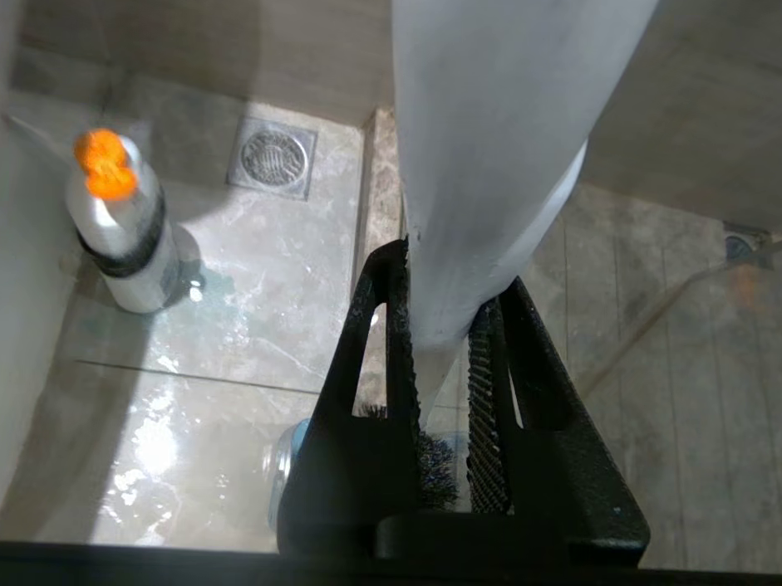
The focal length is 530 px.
Operator: After a horizontal flip of this frame, like a selfie preview, where would the floor drain appear: right or left?
Robot: right
Operator: If the robot pushed the floor drain sideways toward the wide white bottle seen at (x=117, y=207), would it push to the left or right, as seen by the camera?
Robot: left
Operator: With one ping from a sonar on the camera, would it pick up the echo off the wide white bottle seen at (x=117, y=207) after the one off the floor drain?
Robot: no
